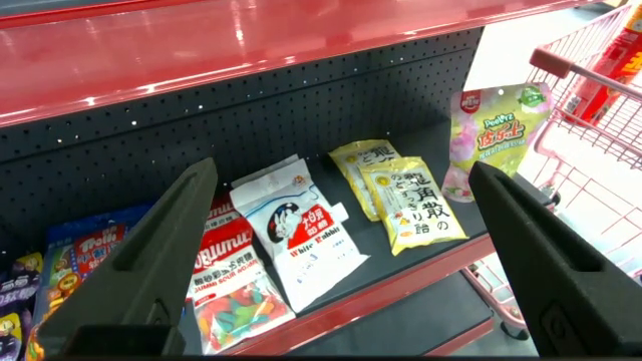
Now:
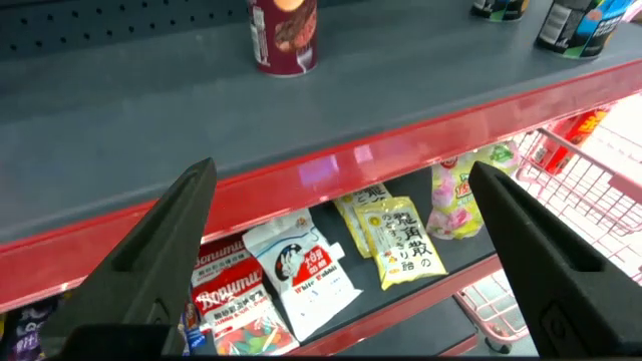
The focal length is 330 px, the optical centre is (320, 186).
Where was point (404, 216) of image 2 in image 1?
[416, 176]
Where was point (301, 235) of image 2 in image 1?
[298, 193]
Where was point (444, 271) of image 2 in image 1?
[464, 235]
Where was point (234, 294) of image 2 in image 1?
[218, 257]
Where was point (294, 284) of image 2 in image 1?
[289, 246]
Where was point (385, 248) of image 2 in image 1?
[396, 209]
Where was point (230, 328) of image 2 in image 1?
[213, 295]
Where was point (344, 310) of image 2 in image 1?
[349, 277]
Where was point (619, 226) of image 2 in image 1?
out of view
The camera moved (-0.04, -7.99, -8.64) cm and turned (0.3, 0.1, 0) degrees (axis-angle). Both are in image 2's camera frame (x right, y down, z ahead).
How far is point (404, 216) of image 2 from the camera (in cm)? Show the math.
Same point in image 1: (416, 176)
Lens distortion: small
Corrected for the turn = (416, 176) rotated by (-0.3, -0.1, 0) degrees = (415, 178)
Disparity in y = 178 − 216 = -38 px
Pixels from centre = 178 − 186 = -8 px
Depth = (focal length × move down − pixels from centre × move ahead) ÷ disparity = (330 × (-7.99) − (-8) × (-8.64)) ÷ (-38) = (-2636.7 − 69.12) ÷ (-38) = -2705.82 ÷ (-38) = 71.2 cm
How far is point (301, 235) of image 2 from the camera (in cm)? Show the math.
Same point in image 1: (298, 193)
Lens distortion: small
Corrected for the turn = (298, 193) rotated by (-0.3, -0.1, 0) degrees = (297, 195)
Disparity in y = 195 − 235 = -40 px
Pixels from centre = 195 − 186 = 9 px
Depth = (focal length × move down − pixels from centre × move ahead) ÷ disparity = (330 × (-7.99) − 9 × (-8.64)) ÷ (-40) = (-2636.7 − (-77.76)) ÷ (-40) = -2558.94 ÷ (-40) = 64.0 cm
